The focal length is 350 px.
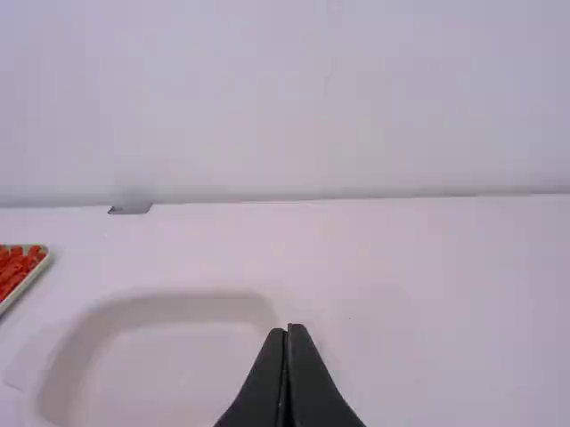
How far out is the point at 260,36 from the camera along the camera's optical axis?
0.49 metres

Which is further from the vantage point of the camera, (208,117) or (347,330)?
(208,117)

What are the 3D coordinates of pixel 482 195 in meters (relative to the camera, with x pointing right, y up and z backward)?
(0.346, 0.040, -0.613)

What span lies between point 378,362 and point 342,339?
0.127 ft

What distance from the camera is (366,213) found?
0.54 meters

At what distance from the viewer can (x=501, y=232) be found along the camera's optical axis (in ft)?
1.61

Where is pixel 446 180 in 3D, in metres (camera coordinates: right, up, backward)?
(0.277, 0.065, -0.600)

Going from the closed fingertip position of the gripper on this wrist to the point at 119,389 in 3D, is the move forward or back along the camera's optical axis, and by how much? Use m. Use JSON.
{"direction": "forward", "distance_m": 0.196}

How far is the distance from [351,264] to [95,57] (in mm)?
456

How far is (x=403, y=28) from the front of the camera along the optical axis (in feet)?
1.60

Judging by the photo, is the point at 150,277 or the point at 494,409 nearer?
the point at 494,409

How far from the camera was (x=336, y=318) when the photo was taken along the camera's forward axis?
1.171 ft

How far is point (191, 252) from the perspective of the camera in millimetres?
461

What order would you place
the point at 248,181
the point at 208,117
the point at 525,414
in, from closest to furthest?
the point at 525,414 → the point at 208,117 → the point at 248,181

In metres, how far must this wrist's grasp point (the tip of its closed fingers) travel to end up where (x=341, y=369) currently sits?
0.24

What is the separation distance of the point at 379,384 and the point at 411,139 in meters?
0.40

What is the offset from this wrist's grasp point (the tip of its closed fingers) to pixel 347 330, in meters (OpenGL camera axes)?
(0.060, -0.077, -0.249)

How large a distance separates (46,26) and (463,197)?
2.273 feet

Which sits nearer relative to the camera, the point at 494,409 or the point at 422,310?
the point at 494,409

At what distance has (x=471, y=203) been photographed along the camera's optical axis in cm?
56.7

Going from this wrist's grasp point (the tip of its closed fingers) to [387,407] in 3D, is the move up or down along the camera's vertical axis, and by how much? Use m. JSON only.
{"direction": "down", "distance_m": 0.117}

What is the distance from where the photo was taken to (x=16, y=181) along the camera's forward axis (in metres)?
0.58

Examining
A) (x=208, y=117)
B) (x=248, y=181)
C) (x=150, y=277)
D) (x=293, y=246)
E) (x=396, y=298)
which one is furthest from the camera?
(x=248, y=181)

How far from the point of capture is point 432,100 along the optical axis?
537 millimetres

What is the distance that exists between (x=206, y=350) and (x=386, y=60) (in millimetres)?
456

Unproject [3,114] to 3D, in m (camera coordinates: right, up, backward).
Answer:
(-0.428, 0.157, -0.523)

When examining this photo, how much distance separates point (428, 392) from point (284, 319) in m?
0.13
